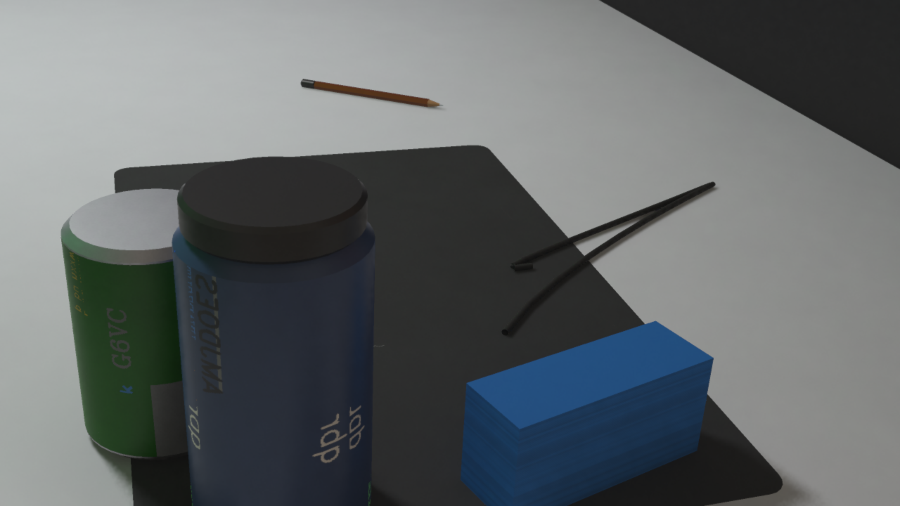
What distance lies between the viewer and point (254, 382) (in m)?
0.406

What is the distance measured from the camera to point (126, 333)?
471mm

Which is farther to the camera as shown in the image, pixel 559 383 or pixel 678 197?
pixel 678 197

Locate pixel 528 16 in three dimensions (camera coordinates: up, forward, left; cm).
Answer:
(28.3, 129.2, -9.4)

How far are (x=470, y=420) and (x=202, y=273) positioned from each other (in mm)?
151

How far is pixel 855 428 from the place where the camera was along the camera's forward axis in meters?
0.556

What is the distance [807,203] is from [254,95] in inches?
19.32

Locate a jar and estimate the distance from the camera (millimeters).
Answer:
(276, 333), 396 millimeters

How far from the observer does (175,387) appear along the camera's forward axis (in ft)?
1.599

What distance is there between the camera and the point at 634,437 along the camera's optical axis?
0.498 metres

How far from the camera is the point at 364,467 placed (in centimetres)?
45.6

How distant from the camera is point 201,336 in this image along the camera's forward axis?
406mm

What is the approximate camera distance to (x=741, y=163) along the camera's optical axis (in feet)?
2.911

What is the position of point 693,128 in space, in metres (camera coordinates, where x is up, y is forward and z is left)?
(0.110, 0.958, -0.216)

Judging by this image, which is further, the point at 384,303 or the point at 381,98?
the point at 381,98

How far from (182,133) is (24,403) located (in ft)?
1.281

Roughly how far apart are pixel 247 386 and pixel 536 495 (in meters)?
0.144

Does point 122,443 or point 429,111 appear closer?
point 122,443
